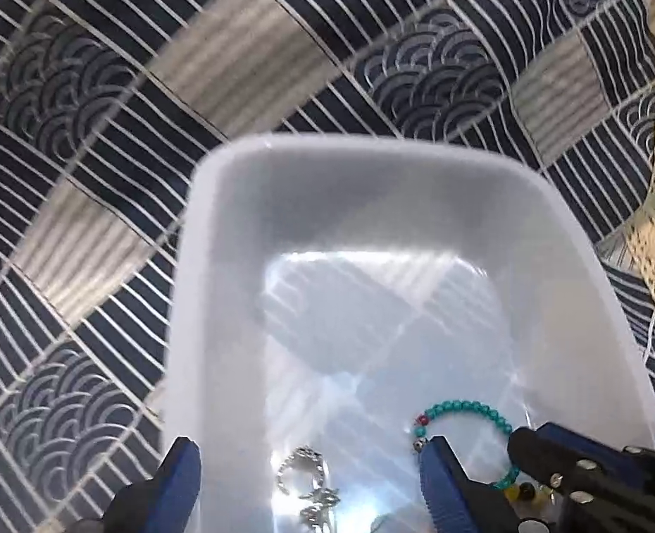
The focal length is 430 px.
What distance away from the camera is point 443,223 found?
27.4cm

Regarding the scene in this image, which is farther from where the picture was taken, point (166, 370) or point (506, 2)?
point (506, 2)

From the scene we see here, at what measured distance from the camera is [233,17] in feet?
0.63

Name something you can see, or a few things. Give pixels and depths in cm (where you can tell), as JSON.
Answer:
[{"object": "patchwork cloth", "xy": [25, 150], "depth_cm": 19.9}, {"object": "white plastic bin", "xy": [377, 206], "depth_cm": 26.2}, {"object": "turquoise bead bracelet", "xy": [461, 406]}]

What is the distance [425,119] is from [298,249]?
0.362 feet

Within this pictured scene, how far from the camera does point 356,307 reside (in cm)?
25.2

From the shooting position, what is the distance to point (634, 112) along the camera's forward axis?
0.25m

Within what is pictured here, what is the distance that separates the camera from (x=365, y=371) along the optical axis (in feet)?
0.74

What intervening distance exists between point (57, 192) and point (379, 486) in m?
0.24

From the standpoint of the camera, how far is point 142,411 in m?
0.19

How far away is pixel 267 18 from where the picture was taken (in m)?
0.20

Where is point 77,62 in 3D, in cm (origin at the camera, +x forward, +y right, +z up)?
(18.1, -12.6, 11.2)

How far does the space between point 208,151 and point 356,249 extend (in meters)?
0.11

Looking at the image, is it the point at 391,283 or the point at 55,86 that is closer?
the point at 55,86

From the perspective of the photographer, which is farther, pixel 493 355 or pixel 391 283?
pixel 391 283

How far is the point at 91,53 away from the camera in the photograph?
0.18 metres

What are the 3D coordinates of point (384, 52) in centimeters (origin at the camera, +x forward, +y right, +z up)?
(21.9, 3.2, 11.9)

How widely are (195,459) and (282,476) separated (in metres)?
0.09
